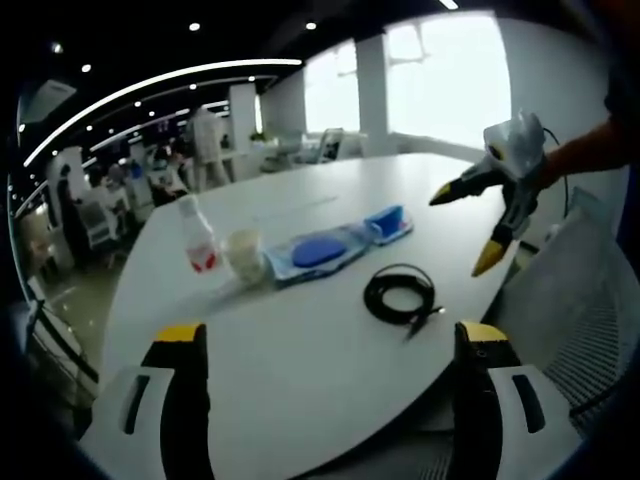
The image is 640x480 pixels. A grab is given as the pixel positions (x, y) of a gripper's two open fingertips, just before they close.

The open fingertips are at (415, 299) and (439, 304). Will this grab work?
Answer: Yes

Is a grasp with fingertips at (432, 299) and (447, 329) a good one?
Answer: No

